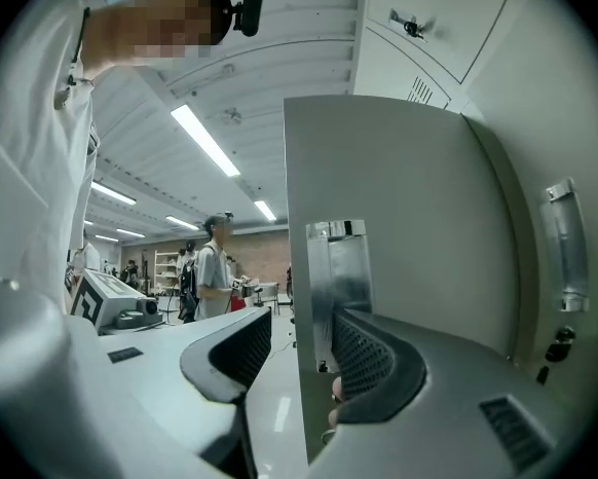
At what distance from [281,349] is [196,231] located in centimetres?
460.5

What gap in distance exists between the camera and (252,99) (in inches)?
49.30

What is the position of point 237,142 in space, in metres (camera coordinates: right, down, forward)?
(-0.855, -1.346, 1.853)

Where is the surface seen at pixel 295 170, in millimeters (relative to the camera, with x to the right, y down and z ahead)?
(-3, -55, 116)

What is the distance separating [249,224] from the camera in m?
4.72

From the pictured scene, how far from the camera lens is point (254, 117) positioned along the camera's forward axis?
1.50m

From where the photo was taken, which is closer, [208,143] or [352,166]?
[352,166]

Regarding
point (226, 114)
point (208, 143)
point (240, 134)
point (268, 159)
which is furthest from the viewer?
point (268, 159)

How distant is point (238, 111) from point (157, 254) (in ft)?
18.87

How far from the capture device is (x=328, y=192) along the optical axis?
11.2 cm

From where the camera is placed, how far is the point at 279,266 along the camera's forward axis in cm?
475.7

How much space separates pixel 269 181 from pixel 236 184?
0.65 meters

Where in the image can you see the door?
[412, 228]

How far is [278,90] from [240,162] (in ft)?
4.49

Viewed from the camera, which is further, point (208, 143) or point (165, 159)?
point (165, 159)

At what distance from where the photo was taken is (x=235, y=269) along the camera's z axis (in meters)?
4.80

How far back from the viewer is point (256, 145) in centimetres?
196.6

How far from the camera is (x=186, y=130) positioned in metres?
1.12
